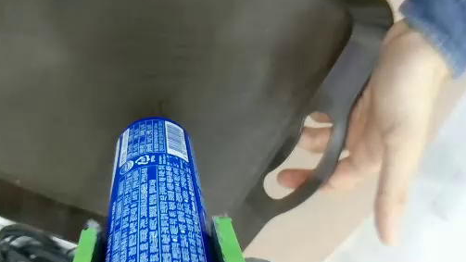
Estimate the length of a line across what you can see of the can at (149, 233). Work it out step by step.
Real size: about 4.3 cm
Endpoints: (108, 230), (210, 238)
Size in pixels = sqrt((210 - 108)^2 + (238 - 230)^2) = 102 px
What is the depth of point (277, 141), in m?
0.277
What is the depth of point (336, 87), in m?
0.245
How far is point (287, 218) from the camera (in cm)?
56.3
